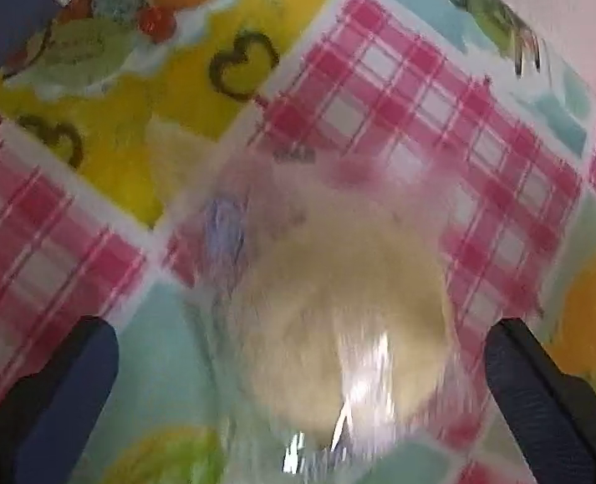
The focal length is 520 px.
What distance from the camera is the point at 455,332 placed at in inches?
6.49

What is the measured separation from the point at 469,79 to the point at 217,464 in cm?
15.7

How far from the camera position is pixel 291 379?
111mm

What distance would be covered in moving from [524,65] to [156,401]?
0.185 meters

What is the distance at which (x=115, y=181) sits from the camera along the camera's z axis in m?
0.135

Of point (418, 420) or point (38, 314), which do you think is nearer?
point (38, 314)

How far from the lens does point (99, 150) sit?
135 millimetres

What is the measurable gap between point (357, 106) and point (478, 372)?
0.327ft

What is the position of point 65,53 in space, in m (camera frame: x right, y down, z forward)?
(-0.070, -0.055, 0.135)

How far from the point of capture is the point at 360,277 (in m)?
0.113

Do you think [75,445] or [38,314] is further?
[38,314]

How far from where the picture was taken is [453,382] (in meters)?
0.162

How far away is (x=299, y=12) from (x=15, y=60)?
9.5cm

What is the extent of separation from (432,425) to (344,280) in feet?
0.250

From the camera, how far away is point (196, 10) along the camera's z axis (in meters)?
0.152

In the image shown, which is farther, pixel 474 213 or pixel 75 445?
pixel 474 213

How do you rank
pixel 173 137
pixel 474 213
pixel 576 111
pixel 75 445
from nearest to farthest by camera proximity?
1. pixel 75 445
2. pixel 173 137
3. pixel 474 213
4. pixel 576 111

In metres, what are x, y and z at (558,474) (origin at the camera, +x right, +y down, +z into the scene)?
(0.045, 0.042, 0.075)

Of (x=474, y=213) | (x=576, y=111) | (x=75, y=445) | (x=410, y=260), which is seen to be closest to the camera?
(x=75, y=445)

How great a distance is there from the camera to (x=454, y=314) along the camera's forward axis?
16.6cm

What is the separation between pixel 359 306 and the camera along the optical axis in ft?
0.366

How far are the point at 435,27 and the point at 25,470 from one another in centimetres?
18.7

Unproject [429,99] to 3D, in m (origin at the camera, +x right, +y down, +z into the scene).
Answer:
(0.047, -0.050, 0.173)
